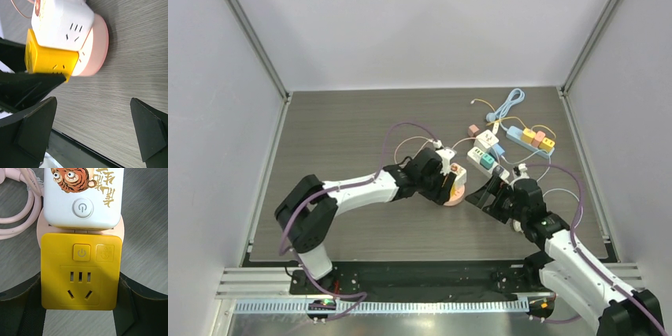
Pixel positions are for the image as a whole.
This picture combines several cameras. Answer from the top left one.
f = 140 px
> The plug at (49, 59) nearer to the lens than the socket at (61, 22)? Format: JSON
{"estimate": false}
> The spot at (165, 68) nearer to the lens than the spot at (130, 122)? Format: JSON
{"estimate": true}
> The spot at (159, 137) nearer to the lens than the spot at (157, 21)? Format: JSON
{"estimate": true}
> From this vantage point, how far off is the spot at (131, 10) in metres? A rough figure will do. Format: JSON
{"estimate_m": 0.17}
> how far away is the plug at (49, 59) from the spot at (131, 10)
(in metres) A rough figure will do. Format: JSON
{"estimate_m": 0.12}
